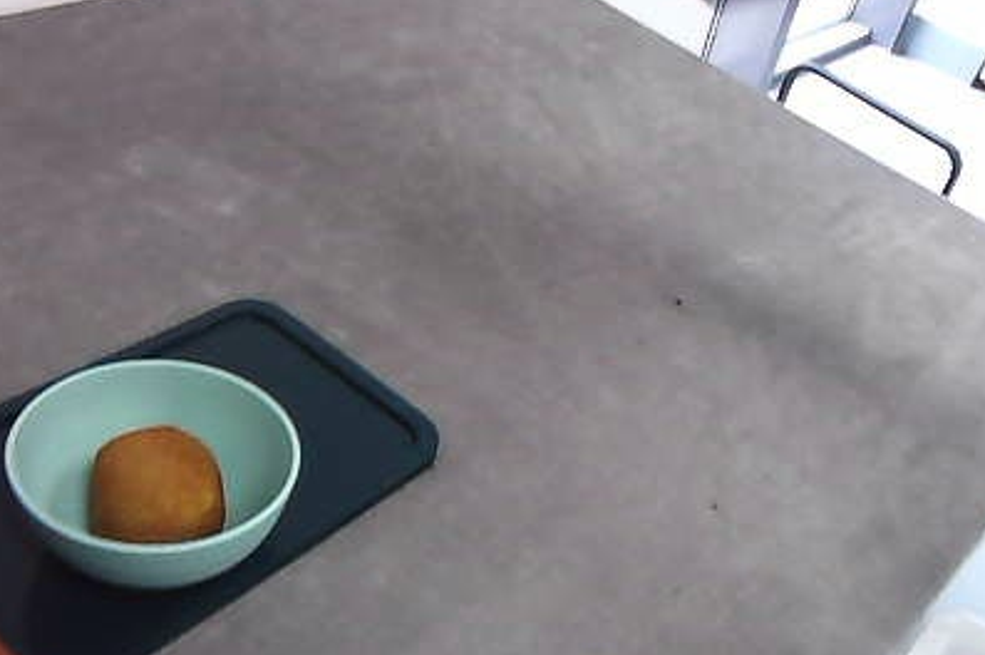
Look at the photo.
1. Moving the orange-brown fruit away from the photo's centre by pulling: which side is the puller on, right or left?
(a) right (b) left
b
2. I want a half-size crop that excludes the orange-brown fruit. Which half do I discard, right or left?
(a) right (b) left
b
